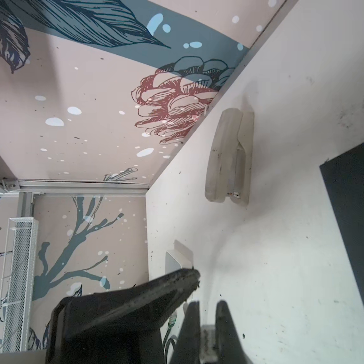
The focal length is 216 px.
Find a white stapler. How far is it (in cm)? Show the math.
Pixel: (229, 159)
Opposite edges: (210, 153), (252, 156)
Apparent size = √((252 − 210)² + (156 − 153)²) = 42 px
Real size ≈ 4.9 cm
Distance = focal length × real size / apparent size = 216 × 4.9 / 42 = 25.2 cm
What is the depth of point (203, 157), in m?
0.363
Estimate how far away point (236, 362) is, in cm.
6.2
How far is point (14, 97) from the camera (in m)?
0.353
